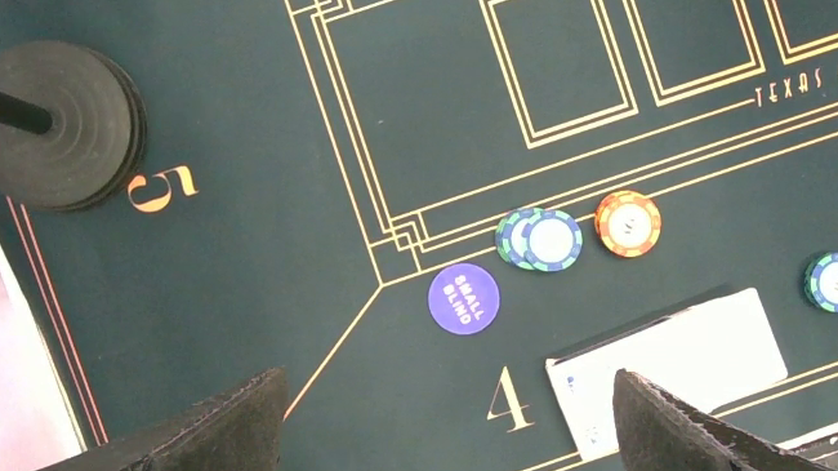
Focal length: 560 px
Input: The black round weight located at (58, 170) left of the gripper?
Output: Yes
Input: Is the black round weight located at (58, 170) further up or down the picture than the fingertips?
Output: Up
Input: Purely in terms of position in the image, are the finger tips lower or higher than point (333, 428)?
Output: Higher
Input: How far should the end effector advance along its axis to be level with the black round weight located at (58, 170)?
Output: About 21.0 cm
